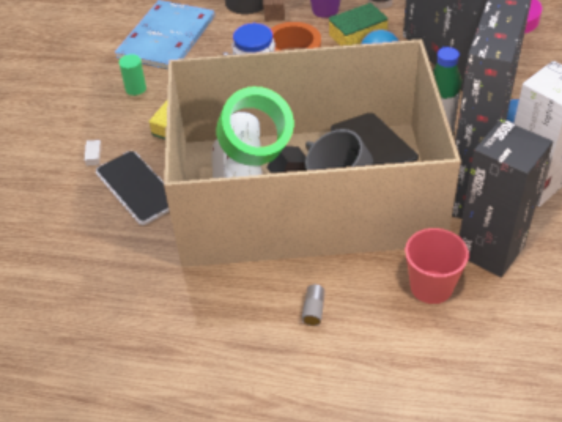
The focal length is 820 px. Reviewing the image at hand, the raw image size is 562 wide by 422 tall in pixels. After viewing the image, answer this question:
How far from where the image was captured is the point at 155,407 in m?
1.026

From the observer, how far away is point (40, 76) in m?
1.478

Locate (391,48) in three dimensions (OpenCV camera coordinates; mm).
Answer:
(165, -245, 1226)

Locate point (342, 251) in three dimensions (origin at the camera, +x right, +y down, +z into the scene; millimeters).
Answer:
(87, 57, 1170)

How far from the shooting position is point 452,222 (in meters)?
1.206

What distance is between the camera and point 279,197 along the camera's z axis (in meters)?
1.077

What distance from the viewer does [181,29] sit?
5.030ft

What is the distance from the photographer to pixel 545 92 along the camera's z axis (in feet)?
3.586

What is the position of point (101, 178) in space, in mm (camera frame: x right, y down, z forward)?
(-284, -51, 1287)

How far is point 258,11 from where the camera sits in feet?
5.191

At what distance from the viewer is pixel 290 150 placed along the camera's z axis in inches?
47.53

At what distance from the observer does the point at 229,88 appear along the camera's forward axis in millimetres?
1262

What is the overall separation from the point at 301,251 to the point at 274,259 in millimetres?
41
